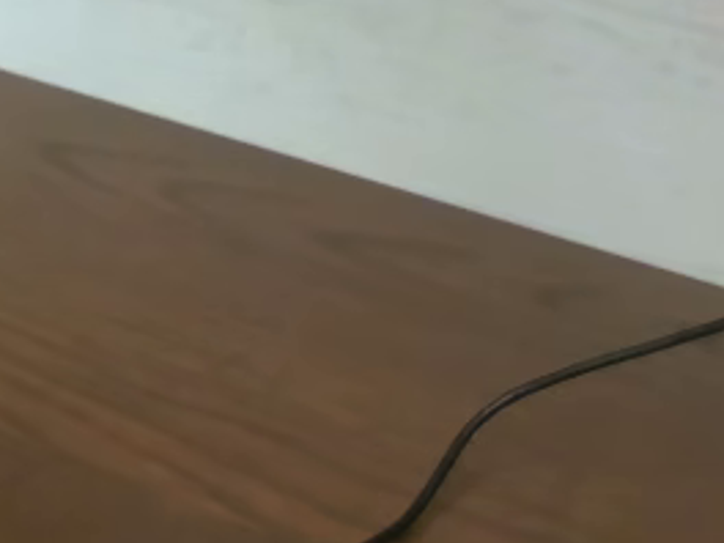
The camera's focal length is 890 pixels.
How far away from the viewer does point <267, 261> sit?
0.508 metres
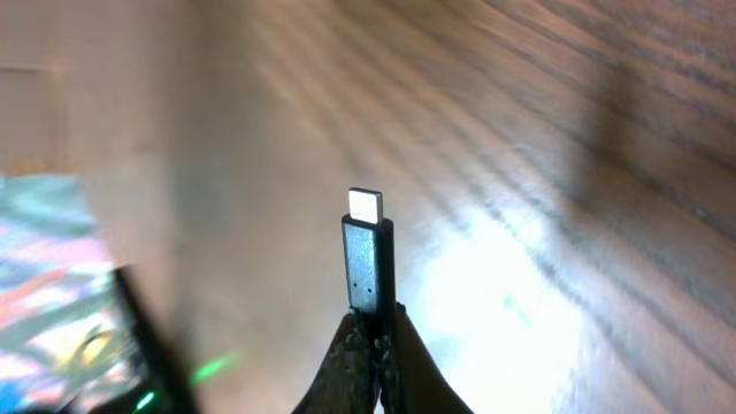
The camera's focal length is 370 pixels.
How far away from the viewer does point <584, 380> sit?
0.121 metres
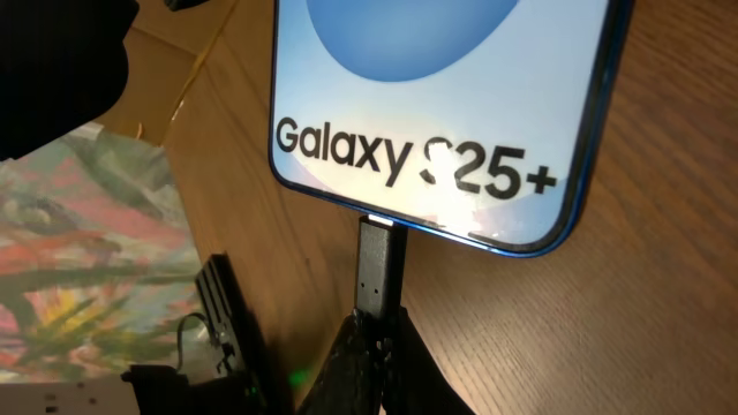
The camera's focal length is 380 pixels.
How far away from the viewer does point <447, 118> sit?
0.067 metres
